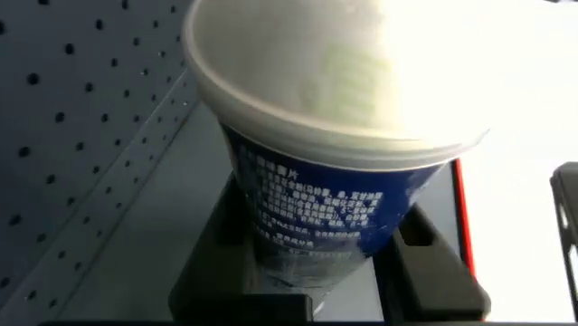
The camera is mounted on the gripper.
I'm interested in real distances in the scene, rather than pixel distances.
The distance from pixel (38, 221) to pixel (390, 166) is 201 mm.
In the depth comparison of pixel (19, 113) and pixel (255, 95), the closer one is pixel (255, 95).
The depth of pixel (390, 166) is 54 mm.
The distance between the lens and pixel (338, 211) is 65 mm.
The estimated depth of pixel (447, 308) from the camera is 64 mm.
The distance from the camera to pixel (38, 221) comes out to 168 mm.
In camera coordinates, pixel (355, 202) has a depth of 62 mm.
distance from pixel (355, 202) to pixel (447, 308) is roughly 32 mm
